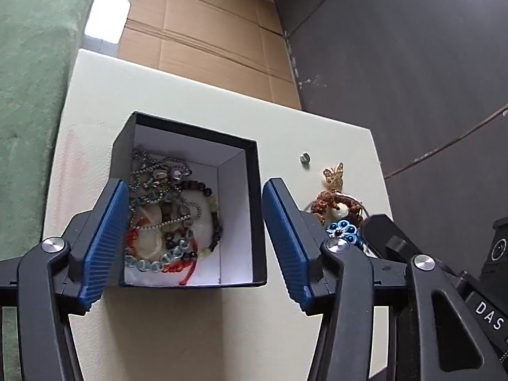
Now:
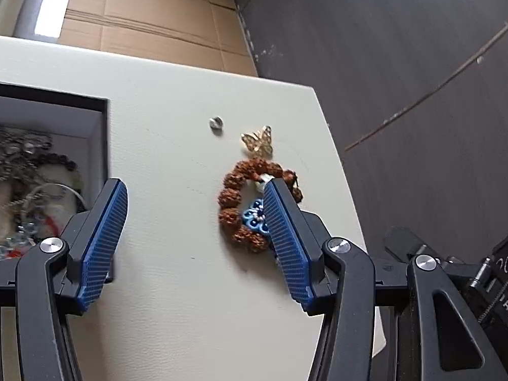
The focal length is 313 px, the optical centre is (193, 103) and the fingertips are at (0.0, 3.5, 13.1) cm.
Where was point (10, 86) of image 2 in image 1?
[178, 124]
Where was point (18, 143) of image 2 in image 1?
[165, 170]
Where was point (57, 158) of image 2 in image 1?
[197, 185]
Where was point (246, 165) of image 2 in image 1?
[328, 195]
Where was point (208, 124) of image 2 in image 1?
[299, 159]
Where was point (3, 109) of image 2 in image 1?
[160, 141]
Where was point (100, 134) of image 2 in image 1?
[244, 168]
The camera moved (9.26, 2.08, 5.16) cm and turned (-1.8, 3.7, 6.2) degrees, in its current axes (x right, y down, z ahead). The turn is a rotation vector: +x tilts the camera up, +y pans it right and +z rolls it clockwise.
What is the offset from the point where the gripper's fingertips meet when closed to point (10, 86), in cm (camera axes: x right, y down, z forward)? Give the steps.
Match in image 1: (178, 124)
Lens distortion: too large to triangulate
Depth by eye ~ 17.2 cm
Right of the camera ~ -11.5 cm
Down from the camera ~ -1.1 cm
From the fingertips = (right, down, depth) - fingertips = (-11.5, -1.1, 17.2) - (0.0, 3.5, 13.1) = (-11.5, -4.6, 4.1) cm
Between the fingers? no
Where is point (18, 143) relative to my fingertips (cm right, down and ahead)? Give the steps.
Match in image 1: (165, 170)
Lens distortion: too large to triangulate
Depth by eye ~ 20.1 cm
Right of the camera ~ -12.7 cm
Down from the camera ~ 2.9 cm
From the fingertips = (right, down, depth) - fingertips = (-12.7, 2.9, 20.1) - (0.0, 3.5, 13.1) = (-12.7, -0.6, 7.0) cm
Between the fingers? no
